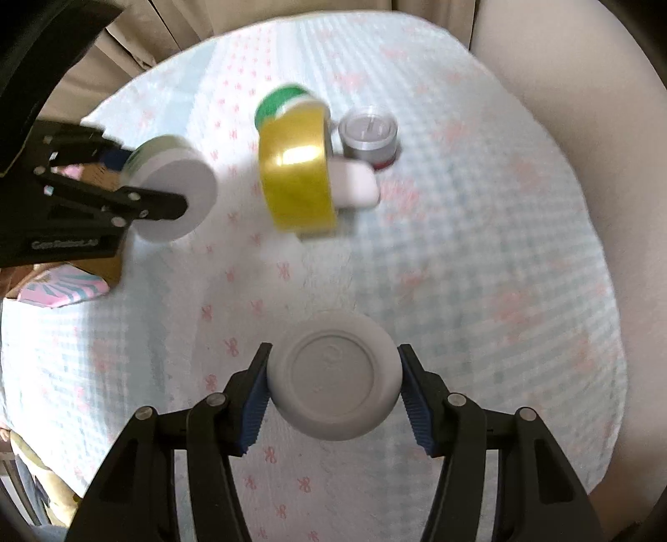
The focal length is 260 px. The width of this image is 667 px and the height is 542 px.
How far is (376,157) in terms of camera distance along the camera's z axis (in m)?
0.19

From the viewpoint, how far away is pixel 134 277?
218 millimetres

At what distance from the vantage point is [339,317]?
0.11 metres

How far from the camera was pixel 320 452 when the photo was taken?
16.0 cm

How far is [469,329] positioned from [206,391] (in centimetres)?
21.6

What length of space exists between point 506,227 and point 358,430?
0.21 m

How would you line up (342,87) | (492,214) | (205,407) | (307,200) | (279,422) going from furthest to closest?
(342,87), (492,214), (279,422), (307,200), (205,407)

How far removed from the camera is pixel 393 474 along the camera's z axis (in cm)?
14.9

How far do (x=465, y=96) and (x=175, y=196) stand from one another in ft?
1.16

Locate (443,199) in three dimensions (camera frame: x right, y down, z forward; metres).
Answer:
(0.097, -0.075, 0.200)

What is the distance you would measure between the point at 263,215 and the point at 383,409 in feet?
0.62

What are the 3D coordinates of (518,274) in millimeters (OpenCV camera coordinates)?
(159, -8, 175)

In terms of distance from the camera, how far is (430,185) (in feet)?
0.67

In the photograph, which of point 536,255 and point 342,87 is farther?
point 342,87

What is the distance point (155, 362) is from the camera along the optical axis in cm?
19.3

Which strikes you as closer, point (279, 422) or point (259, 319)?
point (279, 422)

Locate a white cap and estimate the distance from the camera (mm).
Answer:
(334, 377), 93 mm

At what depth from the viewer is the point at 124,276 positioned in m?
0.22
